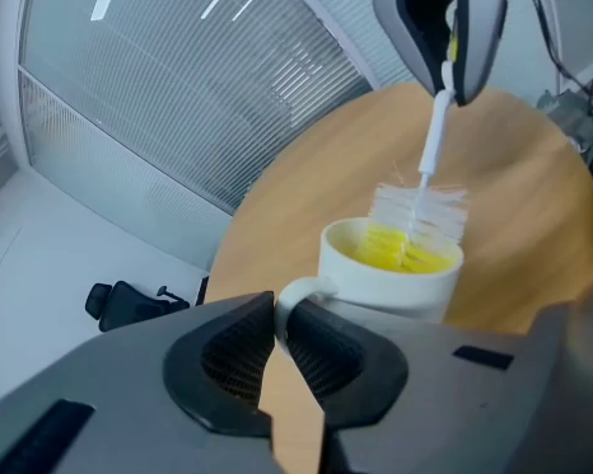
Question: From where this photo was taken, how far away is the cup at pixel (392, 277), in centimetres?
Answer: 8.9cm

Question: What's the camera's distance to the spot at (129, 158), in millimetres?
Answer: 803mm

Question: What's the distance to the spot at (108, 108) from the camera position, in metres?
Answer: 0.557m

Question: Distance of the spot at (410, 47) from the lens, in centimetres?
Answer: 8.7cm

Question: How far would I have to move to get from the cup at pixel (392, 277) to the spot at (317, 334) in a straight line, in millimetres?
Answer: 44mm

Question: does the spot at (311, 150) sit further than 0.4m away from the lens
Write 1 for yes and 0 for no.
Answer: 1

